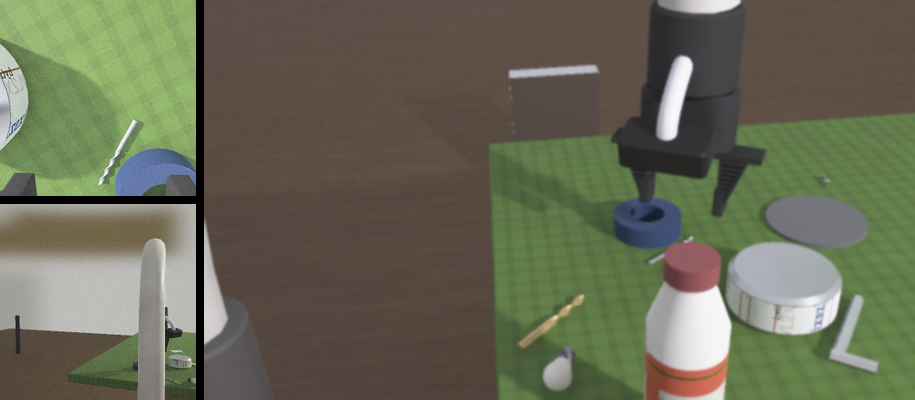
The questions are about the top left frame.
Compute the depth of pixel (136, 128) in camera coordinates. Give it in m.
0.137 meters.
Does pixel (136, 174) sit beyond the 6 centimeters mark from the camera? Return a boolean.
True
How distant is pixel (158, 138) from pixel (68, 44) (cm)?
It's about 9.1 centimeters.
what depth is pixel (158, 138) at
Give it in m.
Somewhere near 0.139 meters.
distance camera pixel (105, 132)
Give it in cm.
The depth is 13.8 centimeters.
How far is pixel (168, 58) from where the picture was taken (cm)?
Around 12.4 centimeters.
